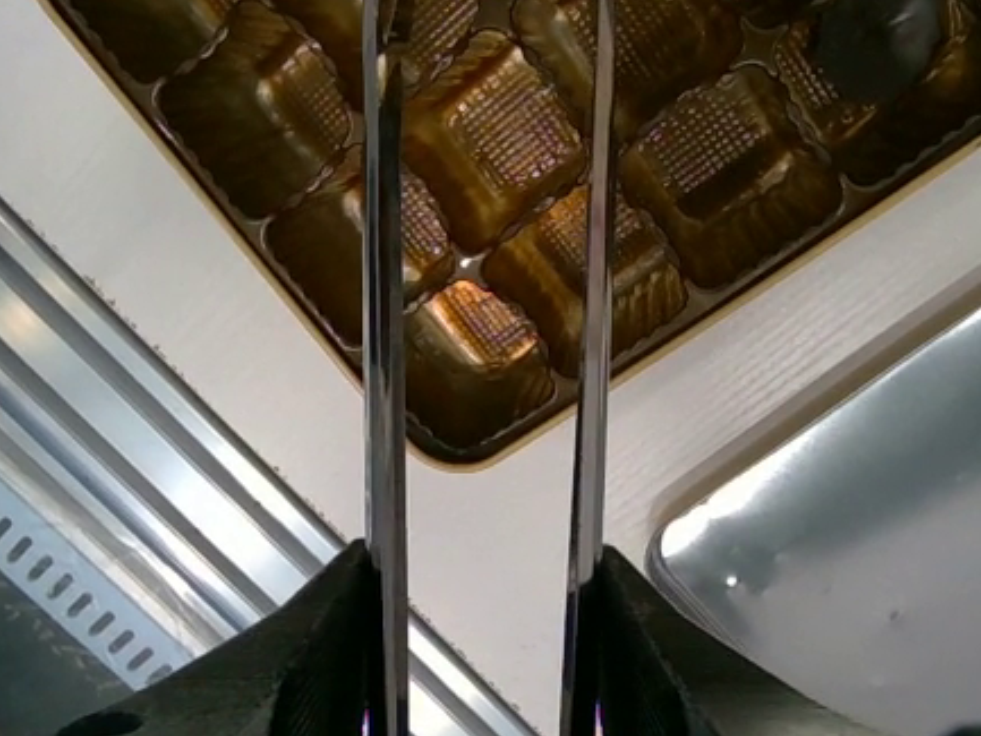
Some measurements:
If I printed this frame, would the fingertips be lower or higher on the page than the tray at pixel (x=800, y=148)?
lower
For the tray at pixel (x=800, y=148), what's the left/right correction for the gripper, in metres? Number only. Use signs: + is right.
+0.083
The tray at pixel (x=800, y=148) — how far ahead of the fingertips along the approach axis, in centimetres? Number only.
13.3
